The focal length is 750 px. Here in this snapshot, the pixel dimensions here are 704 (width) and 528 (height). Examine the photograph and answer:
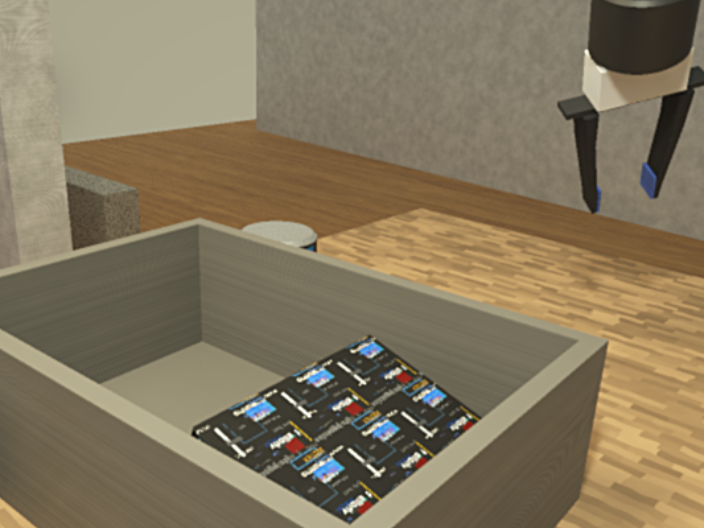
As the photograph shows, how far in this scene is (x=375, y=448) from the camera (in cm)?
42.6

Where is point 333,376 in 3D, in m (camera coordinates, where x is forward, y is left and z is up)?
(0.469, 0.012, -0.071)

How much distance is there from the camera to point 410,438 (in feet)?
1.449

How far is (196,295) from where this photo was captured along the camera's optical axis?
68.7 centimetres

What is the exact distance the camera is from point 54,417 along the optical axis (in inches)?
15.77

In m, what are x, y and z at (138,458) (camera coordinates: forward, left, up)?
(0.356, 0.104, -0.095)

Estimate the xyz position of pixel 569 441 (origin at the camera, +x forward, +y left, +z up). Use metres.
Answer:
(0.460, -0.133, -0.109)

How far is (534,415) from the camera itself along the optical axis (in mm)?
396

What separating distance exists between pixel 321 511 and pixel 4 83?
1.586 m

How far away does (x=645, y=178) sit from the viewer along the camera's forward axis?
69.8 centimetres

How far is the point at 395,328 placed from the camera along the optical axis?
55.8 centimetres

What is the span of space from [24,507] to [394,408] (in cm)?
24.1

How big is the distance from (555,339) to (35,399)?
1.037 ft

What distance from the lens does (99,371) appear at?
24.33 inches

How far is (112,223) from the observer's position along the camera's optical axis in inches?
106.83
